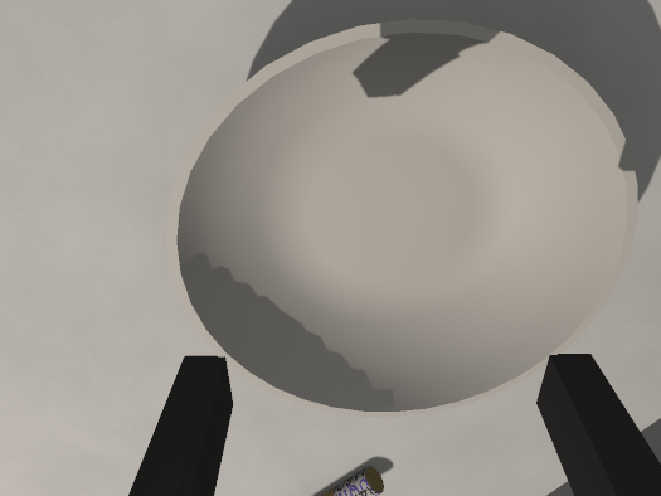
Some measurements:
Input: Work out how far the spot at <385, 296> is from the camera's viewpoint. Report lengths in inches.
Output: Approximately 8.2in.
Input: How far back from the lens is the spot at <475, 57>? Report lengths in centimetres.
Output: That's 13.9cm.
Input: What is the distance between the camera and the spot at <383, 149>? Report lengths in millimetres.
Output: Approximately 175mm.
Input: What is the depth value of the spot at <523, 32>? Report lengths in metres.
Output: Maybe 0.159m.
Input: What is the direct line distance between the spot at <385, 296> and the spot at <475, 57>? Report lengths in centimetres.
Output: roughly 10.0cm
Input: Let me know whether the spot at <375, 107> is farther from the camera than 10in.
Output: no
